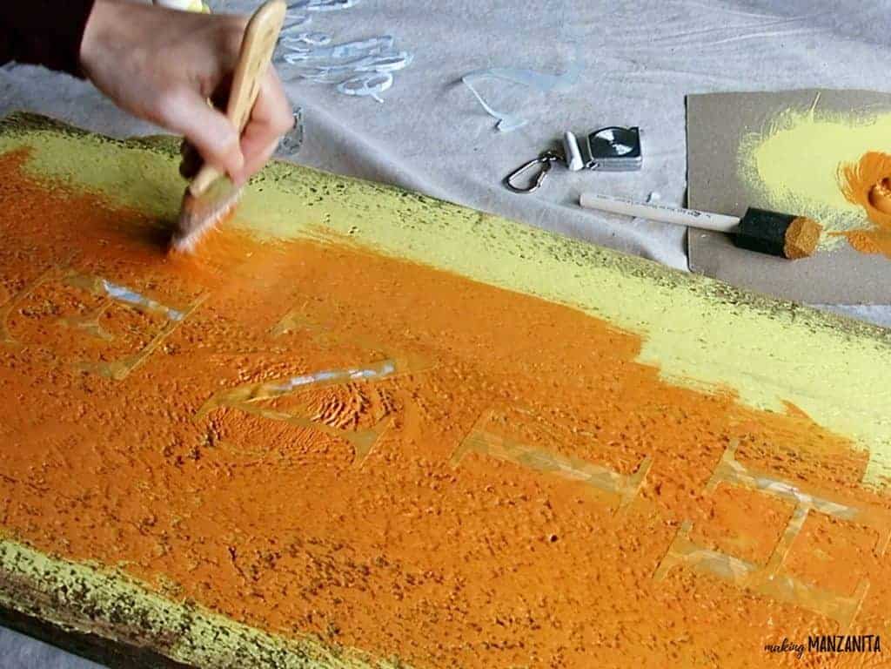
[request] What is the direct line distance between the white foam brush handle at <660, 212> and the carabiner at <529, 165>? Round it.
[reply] 10 centimetres
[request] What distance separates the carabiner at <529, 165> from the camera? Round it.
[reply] 112 centimetres
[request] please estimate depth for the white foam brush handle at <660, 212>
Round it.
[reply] 107 centimetres
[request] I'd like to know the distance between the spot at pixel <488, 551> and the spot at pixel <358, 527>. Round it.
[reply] 6 centimetres
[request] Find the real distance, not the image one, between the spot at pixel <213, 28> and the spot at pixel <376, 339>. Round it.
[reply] 17 centimetres
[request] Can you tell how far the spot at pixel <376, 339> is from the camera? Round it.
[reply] 87 centimetres
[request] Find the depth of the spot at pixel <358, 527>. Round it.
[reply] 79 centimetres
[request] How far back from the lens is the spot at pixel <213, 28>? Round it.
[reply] 82 centimetres
